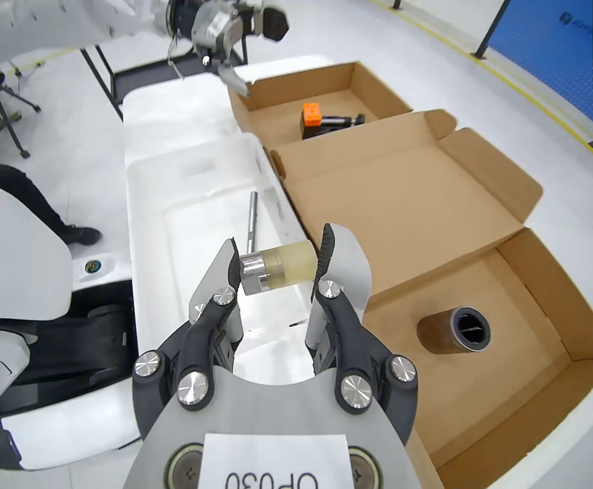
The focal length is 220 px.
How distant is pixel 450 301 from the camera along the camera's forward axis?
1.042 ft

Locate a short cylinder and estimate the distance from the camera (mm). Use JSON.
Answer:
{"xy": [277, 272], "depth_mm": 120}

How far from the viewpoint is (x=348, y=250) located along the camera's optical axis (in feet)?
0.33

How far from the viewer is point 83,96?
164.2cm

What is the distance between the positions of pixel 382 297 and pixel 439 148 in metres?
0.31

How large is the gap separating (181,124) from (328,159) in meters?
0.35

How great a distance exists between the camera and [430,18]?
228.9 centimetres

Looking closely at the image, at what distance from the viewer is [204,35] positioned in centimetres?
29.7

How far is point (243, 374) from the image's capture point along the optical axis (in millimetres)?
279

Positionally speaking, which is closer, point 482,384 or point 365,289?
point 365,289

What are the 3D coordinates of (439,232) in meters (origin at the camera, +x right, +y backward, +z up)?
(0.221, -0.305, 0.002)

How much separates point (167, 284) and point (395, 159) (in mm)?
432

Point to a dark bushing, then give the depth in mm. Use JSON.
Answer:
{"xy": [456, 328], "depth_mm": 238}

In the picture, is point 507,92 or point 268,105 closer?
point 268,105

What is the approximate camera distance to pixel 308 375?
0.28 metres

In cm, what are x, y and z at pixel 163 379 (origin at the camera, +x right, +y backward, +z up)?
(-3.7, -6.6, -4.5)

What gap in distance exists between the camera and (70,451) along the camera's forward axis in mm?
477

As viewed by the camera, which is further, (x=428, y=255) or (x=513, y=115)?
(x=513, y=115)

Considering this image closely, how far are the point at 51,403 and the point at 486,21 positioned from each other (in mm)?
3817
